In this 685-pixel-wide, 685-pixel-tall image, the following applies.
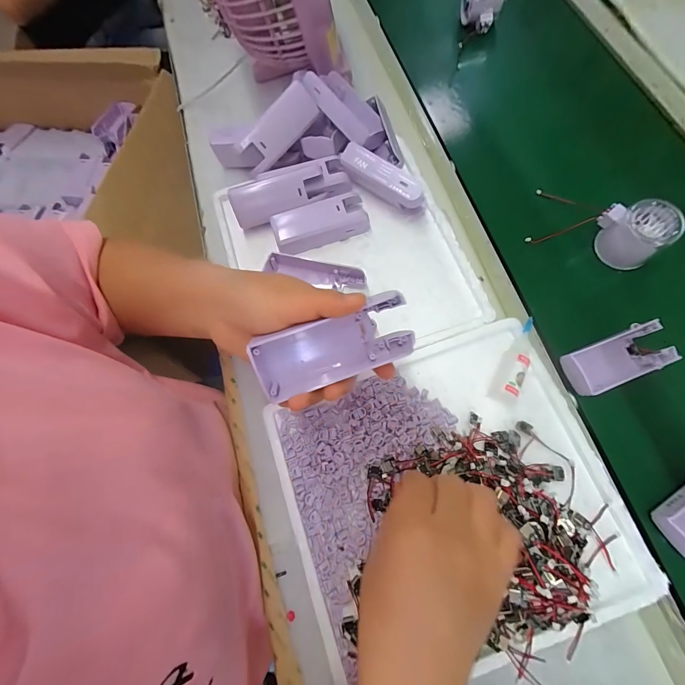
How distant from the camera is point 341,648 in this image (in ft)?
0.880

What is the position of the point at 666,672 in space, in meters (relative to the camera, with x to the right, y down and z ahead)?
(0.260, 0.265, 0.268)

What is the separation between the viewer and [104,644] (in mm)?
168

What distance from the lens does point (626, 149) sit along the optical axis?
2.706 feet

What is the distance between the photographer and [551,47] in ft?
2.518

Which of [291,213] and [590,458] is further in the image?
[291,213]

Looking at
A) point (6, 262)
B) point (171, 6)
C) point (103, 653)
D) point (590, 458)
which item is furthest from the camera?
point (171, 6)

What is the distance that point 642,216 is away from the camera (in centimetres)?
35.2

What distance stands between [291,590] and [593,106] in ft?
3.753

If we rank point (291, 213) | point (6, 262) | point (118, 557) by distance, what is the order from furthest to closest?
point (291, 213) → point (6, 262) → point (118, 557)

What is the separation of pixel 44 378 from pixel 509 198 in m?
1.385

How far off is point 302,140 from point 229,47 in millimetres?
296

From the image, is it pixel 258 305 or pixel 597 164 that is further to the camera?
pixel 597 164

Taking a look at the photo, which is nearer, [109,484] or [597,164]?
[109,484]

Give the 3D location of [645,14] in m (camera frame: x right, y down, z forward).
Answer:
(0.460, -0.496, 0.506)

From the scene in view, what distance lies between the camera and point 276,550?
1.013 feet

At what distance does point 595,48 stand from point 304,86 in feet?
2.415

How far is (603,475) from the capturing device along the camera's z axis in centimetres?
29.2

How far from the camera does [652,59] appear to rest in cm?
48.0

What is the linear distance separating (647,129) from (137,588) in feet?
3.896

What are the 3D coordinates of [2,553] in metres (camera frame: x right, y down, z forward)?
(-0.164, 0.102, 0.161)

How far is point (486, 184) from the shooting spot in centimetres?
126.1

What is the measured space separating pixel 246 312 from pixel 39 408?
0.419ft
